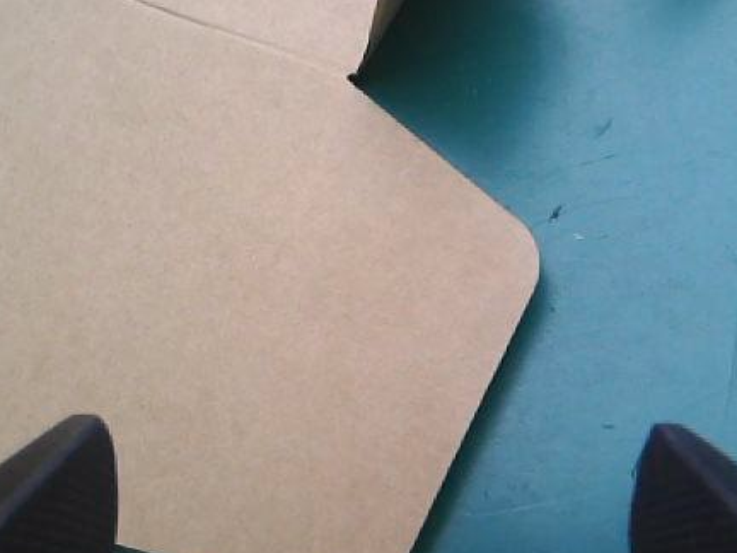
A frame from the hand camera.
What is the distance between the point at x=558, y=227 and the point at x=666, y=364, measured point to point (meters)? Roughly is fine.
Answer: 0.05
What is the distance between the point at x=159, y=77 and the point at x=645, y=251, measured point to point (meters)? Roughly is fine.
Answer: 0.20
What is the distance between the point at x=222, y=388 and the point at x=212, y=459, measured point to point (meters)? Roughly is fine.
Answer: 0.02
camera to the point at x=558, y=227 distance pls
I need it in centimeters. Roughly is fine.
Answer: 27
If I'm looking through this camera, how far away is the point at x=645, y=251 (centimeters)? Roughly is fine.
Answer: 26
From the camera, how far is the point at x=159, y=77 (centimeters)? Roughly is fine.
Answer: 33
